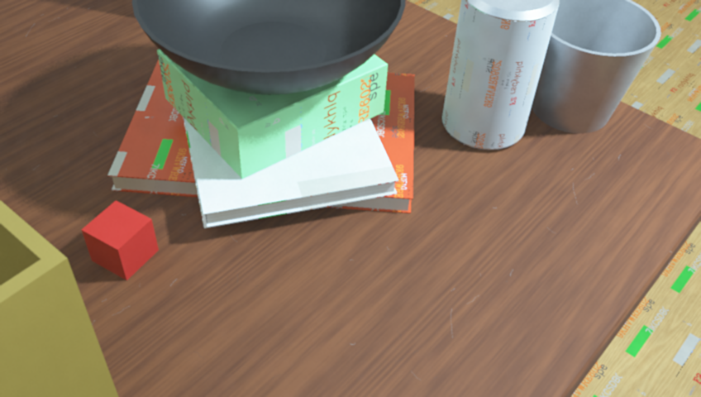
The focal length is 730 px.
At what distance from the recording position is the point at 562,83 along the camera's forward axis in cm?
55.3

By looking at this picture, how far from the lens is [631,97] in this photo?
6.524 feet

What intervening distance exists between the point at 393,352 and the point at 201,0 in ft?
0.94

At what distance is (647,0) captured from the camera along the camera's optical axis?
2.35 metres

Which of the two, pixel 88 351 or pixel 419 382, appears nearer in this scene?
pixel 88 351

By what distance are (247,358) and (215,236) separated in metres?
0.10

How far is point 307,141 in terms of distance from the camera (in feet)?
1.69

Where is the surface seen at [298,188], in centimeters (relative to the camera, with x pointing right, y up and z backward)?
(-3.5, 0.6, -49.0)

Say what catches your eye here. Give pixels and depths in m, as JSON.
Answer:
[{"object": "bowl", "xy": [269, 39], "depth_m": 0.527}, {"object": "cup", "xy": [588, 76], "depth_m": 0.537}, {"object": "block", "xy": [121, 240], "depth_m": 0.451}]

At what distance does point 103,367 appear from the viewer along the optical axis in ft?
1.02

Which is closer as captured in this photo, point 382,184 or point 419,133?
point 382,184

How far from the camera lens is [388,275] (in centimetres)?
47.8

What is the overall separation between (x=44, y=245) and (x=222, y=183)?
229 mm

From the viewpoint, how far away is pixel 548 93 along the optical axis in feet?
1.87

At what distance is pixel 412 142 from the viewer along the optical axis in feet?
1.80

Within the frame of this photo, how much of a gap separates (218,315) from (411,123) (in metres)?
0.21

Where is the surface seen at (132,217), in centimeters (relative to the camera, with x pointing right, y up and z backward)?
(-13.8, -1.2, -46.5)
